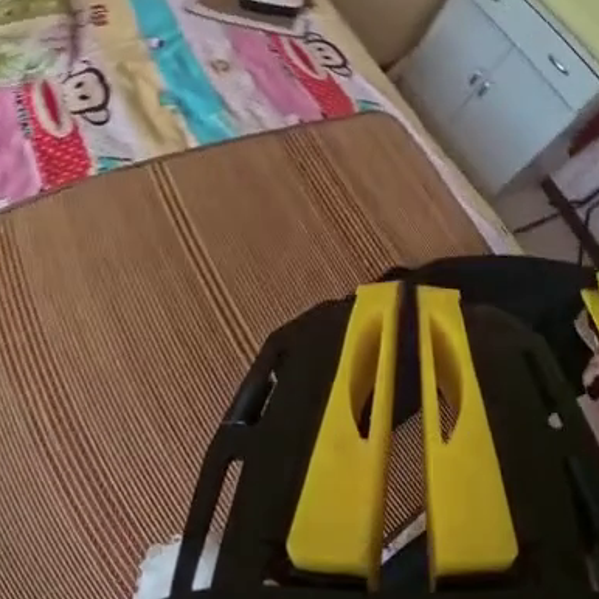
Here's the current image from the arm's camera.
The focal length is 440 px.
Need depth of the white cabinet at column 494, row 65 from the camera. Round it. Approximately 189 centimetres.
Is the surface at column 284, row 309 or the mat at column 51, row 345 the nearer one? The mat at column 51, row 345, I think.
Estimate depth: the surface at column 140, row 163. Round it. Somewhere near 94 centimetres.
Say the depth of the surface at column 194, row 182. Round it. The depth is 95 centimetres.
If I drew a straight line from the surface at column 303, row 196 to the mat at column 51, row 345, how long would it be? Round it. It comes to 61 centimetres.
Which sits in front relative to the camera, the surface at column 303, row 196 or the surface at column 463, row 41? The surface at column 303, row 196 is in front.
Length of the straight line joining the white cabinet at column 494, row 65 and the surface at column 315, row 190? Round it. The distance is about 159 centimetres.
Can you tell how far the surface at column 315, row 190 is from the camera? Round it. Roughly 101 centimetres from the viewpoint.
